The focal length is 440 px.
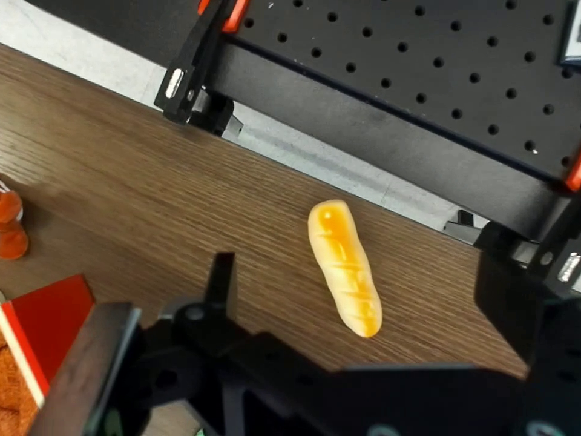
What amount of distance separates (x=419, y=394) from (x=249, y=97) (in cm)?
27.3

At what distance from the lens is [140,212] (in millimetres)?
337

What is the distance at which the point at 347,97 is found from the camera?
1.041 ft

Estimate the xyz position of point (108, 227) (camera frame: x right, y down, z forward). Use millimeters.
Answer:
(-140, 7, 340)

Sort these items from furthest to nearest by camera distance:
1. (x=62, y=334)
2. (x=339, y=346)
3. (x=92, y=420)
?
(x=339, y=346) > (x=62, y=334) > (x=92, y=420)

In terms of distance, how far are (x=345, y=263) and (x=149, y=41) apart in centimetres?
21.6

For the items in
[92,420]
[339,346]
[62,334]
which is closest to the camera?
[92,420]

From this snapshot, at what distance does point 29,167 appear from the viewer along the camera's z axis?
343 mm

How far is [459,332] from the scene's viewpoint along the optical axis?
12.74 inches

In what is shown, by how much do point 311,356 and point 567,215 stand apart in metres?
0.194

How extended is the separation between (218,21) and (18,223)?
0.215 meters

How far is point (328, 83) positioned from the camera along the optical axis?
1.030ft

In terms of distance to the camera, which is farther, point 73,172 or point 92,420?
point 73,172

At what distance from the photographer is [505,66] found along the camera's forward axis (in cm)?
29.7

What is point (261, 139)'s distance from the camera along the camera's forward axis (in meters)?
0.369

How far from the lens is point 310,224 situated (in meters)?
0.311

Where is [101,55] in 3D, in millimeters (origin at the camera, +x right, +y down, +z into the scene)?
(-169, -146, 396)

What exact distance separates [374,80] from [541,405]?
0.263 meters

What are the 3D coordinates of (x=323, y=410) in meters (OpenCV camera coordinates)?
(0.006, 0.033, 0.075)

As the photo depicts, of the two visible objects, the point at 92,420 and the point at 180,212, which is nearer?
the point at 92,420

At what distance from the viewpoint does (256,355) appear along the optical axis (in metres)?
0.091

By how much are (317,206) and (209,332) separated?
21.1cm

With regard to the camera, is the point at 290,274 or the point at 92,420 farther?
the point at 290,274
